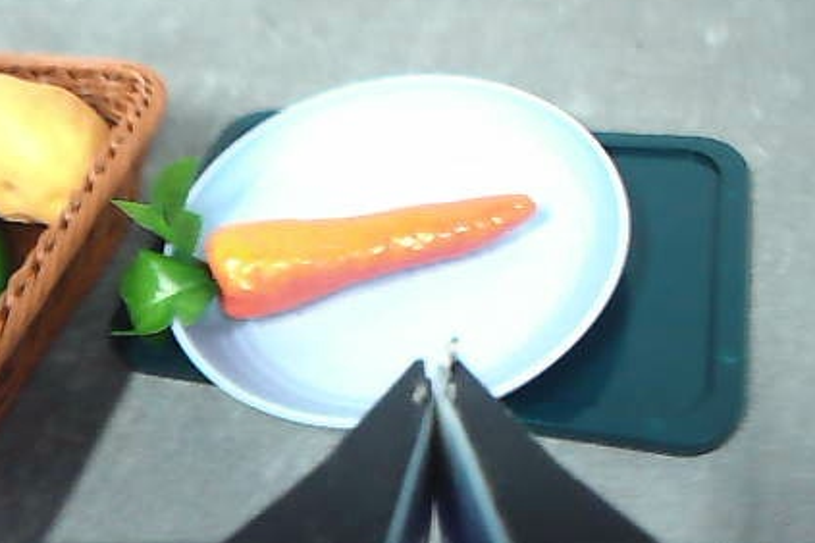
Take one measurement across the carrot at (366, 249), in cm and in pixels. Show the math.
Physical span ≈ 12.9 cm
Endpoints: (214, 275), (520, 224)
Span in pixels = √((520 - 214)² + (275 - 224)²) = 310 px
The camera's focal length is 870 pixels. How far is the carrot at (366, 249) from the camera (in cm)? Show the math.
Depth = focal length × physical span / span in pixels = 870 × 12.9 / 310 = 36.2 cm
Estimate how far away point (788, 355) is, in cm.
33.7
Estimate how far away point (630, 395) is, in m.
0.329
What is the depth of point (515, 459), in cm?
9.7
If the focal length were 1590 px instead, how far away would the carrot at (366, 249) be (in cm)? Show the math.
Depth = focal length × physical span / span in pixels = 1590 × 12.9 / 310 = 66.2 cm
